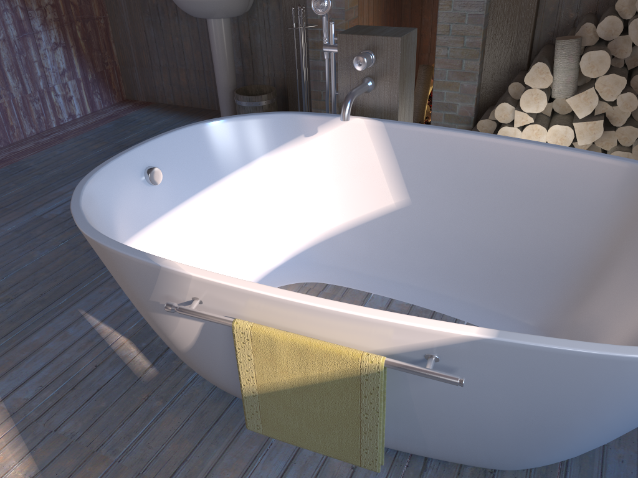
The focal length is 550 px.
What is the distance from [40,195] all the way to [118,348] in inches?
63.2

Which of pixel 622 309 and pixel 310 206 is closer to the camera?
pixel 622 309

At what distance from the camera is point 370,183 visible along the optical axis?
7.38ft

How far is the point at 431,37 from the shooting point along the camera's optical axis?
15.1ft

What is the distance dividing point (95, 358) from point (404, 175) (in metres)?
1.35

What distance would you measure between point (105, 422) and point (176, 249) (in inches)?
26.1

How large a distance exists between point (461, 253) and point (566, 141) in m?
1.24

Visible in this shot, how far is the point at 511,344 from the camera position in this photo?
1056mm

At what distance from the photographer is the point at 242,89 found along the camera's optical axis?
4.02 m

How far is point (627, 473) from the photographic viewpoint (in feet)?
5.01

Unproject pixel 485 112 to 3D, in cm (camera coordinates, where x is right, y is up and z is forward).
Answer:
(100, 76, 332)

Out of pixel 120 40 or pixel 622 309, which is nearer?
pixel 622 309

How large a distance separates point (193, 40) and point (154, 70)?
1.71 feet

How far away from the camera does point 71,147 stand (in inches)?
154

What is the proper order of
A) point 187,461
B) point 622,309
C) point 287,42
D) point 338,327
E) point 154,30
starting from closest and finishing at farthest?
point 338,327
point 187,461
point 622,309
point 287,42
point 154,30

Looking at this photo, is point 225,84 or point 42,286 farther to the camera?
point 225,84

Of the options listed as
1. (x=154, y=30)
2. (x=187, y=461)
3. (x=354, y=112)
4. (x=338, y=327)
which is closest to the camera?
(x=338, y=327)

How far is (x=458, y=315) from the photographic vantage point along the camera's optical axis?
2.13 meters

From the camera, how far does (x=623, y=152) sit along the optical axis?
2830 mm

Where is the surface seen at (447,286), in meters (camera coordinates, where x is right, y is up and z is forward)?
(0.51, -0.19, 2.18)

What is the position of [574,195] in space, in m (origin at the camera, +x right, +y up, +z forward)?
(0.86, 0.15, 1.86)

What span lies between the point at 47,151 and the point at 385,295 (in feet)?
9.20

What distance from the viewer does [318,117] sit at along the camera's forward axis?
2255 millimetres
